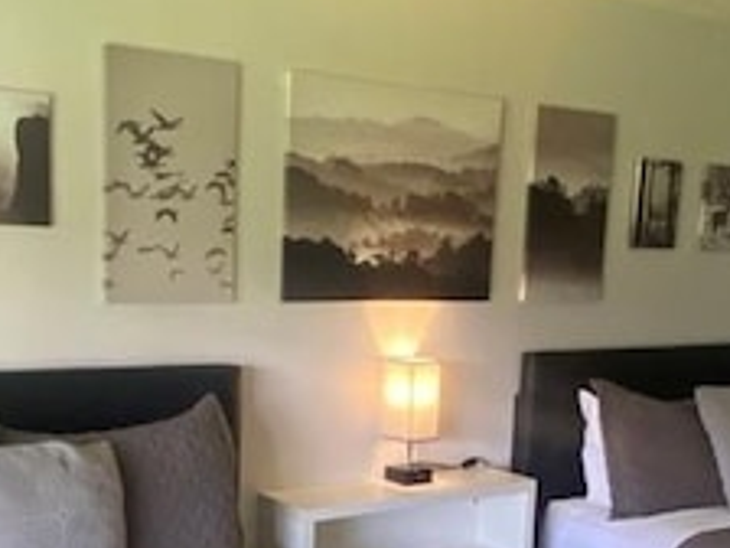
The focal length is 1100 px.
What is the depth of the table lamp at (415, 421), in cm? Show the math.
Edges: (410, 355), (410, 487)
Physical size ≈ 38.2 cm
Apparent size = 487 - 355 = 132 px
Distance = focal length · physical size / apparent size = 1100 · 38.2 / 132 = 318.3 cm
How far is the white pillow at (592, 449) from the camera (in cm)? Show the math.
Edges: (589, 385), (599, 510)
Physical size ≈ 40.2 cm
Apparent size = √((599 - 589)² + (510 - 385)²) = 125 px
Distance = focal length · physical size / apparent size = 1100 · 40.2 / 125 = 353.8 cm
